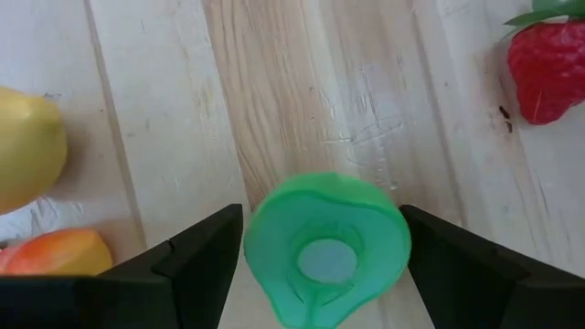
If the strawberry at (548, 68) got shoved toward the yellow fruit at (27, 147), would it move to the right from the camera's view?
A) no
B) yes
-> A) no
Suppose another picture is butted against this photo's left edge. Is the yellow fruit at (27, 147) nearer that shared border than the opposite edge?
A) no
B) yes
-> B) yes
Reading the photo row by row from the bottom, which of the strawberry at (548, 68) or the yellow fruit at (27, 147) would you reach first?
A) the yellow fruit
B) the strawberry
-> A) the yellow fruit
